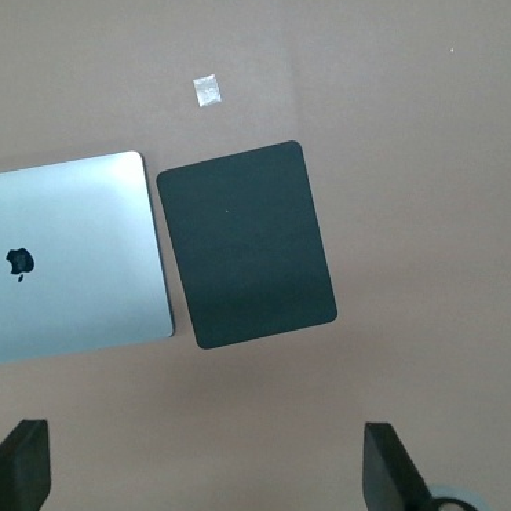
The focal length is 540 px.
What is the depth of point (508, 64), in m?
0.57
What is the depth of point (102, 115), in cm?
58.0
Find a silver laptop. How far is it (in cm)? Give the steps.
Position in the image: (33, 262)
Edges: (8, 173), (39, 356)
Size in the image = sqrt((39 - 8)^2 + (356 - 173)^2) = 186 px
True size ≈ 20.8 cm
Distance from the camera = focal length * true size / size in the image = 540 * 20.8 / 186 = 60.4 cm
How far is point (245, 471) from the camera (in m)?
0.63
